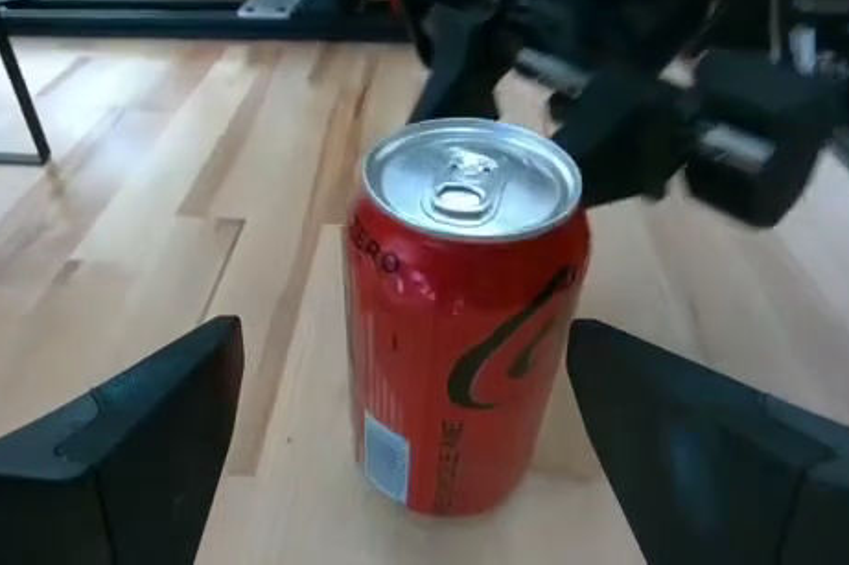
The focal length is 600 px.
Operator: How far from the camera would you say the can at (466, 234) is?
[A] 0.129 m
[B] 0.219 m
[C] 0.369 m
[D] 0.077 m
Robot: A
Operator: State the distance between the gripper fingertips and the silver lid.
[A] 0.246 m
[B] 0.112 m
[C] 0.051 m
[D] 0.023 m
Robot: C
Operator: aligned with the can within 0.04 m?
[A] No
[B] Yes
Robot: B
